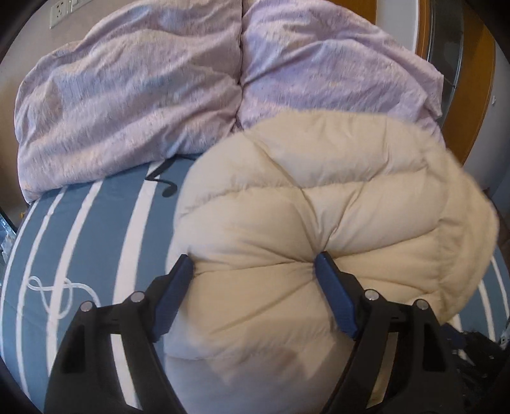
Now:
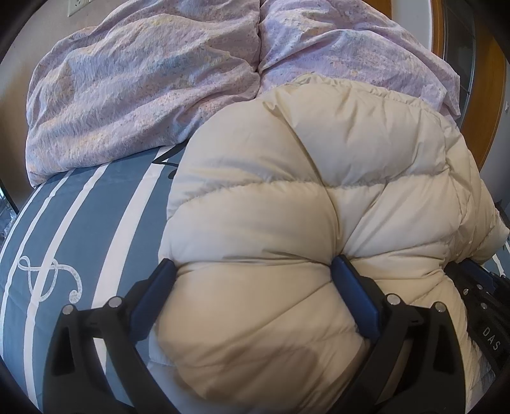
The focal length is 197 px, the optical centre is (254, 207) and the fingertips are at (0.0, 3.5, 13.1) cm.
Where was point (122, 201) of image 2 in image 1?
[122, 218]
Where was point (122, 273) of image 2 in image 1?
[135, 287]
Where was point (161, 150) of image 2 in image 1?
[151, 166]
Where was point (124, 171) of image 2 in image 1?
[119, 188]
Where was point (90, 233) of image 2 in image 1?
[98, 251]
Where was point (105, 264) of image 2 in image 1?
[118, 280]
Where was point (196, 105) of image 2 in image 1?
[183, 123]
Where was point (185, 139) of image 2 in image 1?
[174, 155]
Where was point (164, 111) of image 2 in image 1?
[152, 130]
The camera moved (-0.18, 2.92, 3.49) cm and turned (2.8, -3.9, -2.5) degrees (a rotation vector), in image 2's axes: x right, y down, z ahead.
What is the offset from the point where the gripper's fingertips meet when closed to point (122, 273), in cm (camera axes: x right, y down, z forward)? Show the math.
In image 1: (135, 287)
Lens distortion: large, but it has little effect on this depth
Without the rotation = (135, 287) rotated by (-2.8, 3.9, 2.5) degrees = (147, 290)
Disparity in x = 147 - 122 = 25 px
Pixels from centre = 147 - 254 = -107 px
Depth = (focal length * move right - pixels from centre * move ahead) / disparity = (197 * (-0.18) - (-107) * 3.49) / 25 = (-35.46 - (-373.43)) / 25 = 337.97 / 25 = 13.5 cm
Right of the camera: about -11.4 cm
Down from the camera: about 5.7 cm
From the fingertips = (right, down, depth) - fingertips = (-11.4, 5.7, 13.5) - (0.0, 3.5, 13.1) = (-11.4, 2.2, 0.4) cm
Between the fingers? no
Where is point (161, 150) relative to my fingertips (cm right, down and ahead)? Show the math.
In image 1: (151, 166)
Lens distortion: large, but it has little effect on this depth
Without the rotation = (151, 166) rotated by (-2.8, 3.9, 2.5) degrees = (170, 173)
Disparity in y = 173 - 150 = 23 px
Pixels from centre = 173 - 207 = -34 px
Depth = (focal length * move down - pixels from centre * move ahead) / disparity = (197 * 2.92 - (-34) * 3.49) / 23 = (575.24 - (-118.66)) / 23 = 693.9 / 23 = 30.2 cm
Right of the camera: about -16.1 cm
Down from the camera: about -9.8 cm
From the fingertips = (right, down, depth) - fingertips = (-16.1, -9.8, 30.2) - (0.0, 3.5, 13.1) = (-16.1, -13.3, 17.1) cm
Between the fingers? no
